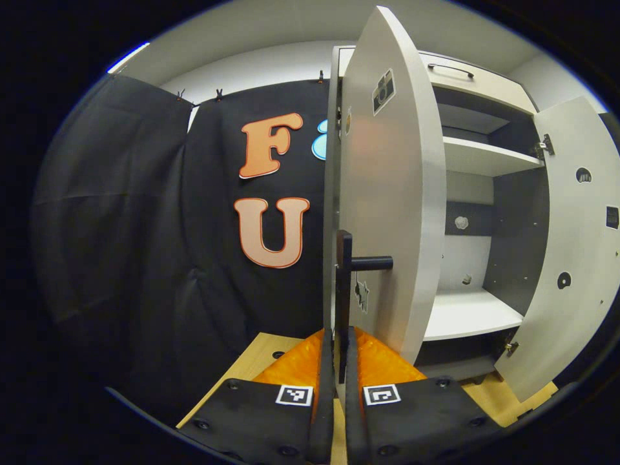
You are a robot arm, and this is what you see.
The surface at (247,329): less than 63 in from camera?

Yes.

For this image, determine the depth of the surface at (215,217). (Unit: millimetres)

667 mm.

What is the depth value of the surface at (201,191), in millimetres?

662 mm.

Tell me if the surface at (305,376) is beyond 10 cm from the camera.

No.

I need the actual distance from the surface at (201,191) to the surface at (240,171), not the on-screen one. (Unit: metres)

0.180 m.

